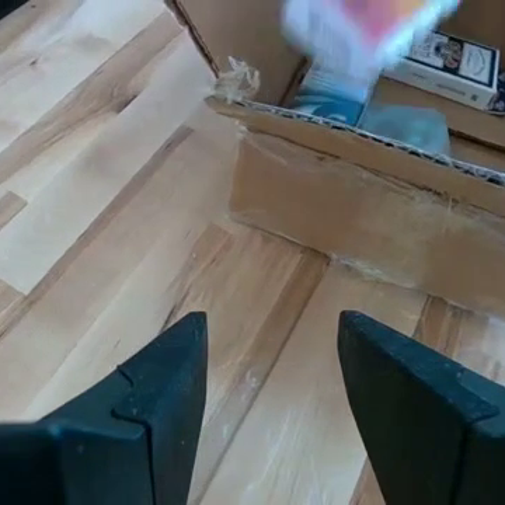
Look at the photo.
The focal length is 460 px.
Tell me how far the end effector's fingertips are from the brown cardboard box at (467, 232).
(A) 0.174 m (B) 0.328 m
A
